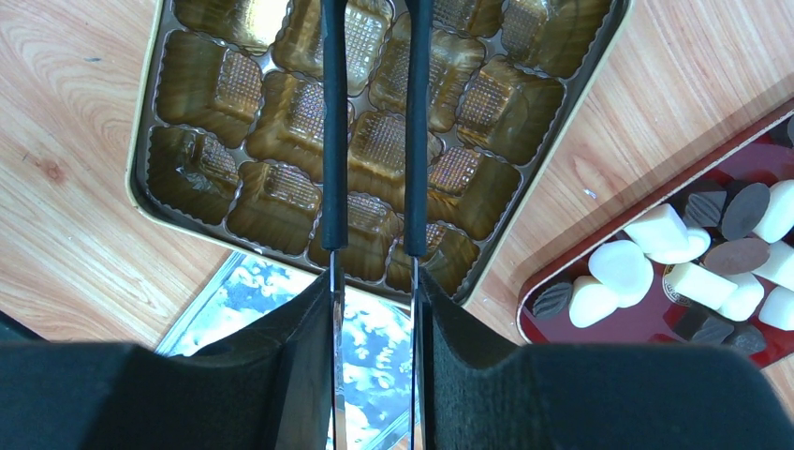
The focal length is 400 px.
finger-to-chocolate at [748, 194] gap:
23 cm.
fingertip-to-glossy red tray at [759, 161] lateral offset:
22 cm right.
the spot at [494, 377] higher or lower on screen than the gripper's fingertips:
Lower.
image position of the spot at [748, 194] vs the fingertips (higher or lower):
Higher.
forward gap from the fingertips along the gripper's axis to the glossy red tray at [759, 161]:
10 cm.
